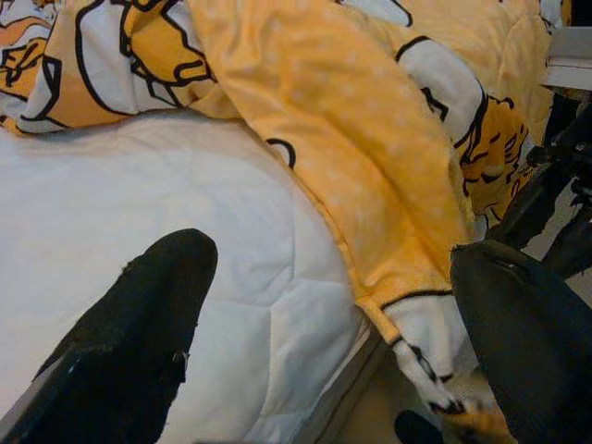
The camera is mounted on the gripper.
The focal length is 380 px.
How much distance separates the camera from pixel 399,362? Use inches. Roughly is fine. Leave out the unit.
12
Give me the depth of pixel 78,267. Use inches. Roughly is fine. Leave out the unit.
12
So how far away from us is pixel 415,210 in this picture? Use inches. Roughly is fine. Leave out the unit.
14
Compute the norm of the vector from pixel 413,333 to pixel 78,267. Use inches. Roughly is fine. Leave out the unit.
11
checking depth order, pixel 264,339 or pixel 515,22 nearer the camera?
pixel 264,339
I need the actual distance from pixel 415,210 to pixel 264,31, not the on-screen one. Use inches. Roughly is fine. Leave out the unit.
8
